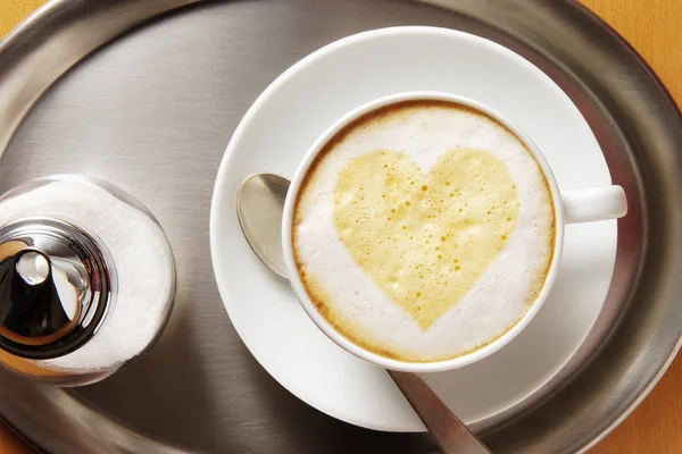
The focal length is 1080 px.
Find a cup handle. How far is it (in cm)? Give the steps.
Pixel: (593, 204)
Edge pixels: (564, 208), (626, 201)
Span in pixels = √((626 - 564)² + (208 - 201)²) = 62 px
Physical span ≈ 2.2 cm
Depth = focal length · physical span / span in pixels = 1080 · 2.2 / 62 = 38.3 cm
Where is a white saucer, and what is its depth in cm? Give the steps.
Pixel: (309, 119)
Edge pixels: (384, 429), (429, 27)
Span in pixels = √((429 - 384)² + (429 - 27)²) = 405 px
Physical span ≈ 15.2 cm
Depth = focal length · physical span / span in pixels = 1080 · 15.2 / 405 = 40.5 cm
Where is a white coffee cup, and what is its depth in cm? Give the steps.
Pixel: (562, 208)
Edge pixels: (285, 259), (623, 201)
Span in pixels = √((623 - 285)² + (259 - 201)²) = 343 px
Physical span ≈ 12.0 cm
Depth = focal length · physical span / span in pixels = 1080 · 12.0 / 343 = 37.8 cm
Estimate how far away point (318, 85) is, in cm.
40.4
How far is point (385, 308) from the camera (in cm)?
38.0
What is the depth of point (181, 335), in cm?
44.9
